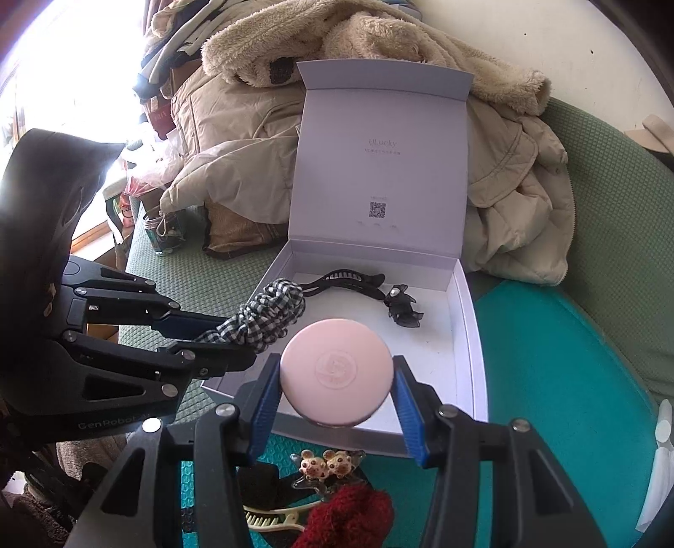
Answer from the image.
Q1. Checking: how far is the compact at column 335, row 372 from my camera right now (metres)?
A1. It's 0.106 m away.

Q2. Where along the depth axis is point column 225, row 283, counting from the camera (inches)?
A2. I'd estimate 14.1 in.

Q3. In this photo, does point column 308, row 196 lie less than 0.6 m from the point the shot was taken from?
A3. Yes.

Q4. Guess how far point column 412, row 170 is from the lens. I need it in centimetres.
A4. About 28.6 cm from the camera.

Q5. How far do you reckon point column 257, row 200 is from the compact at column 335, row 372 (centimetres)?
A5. I get 28.9 cm.

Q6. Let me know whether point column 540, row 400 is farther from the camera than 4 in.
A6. Yes.

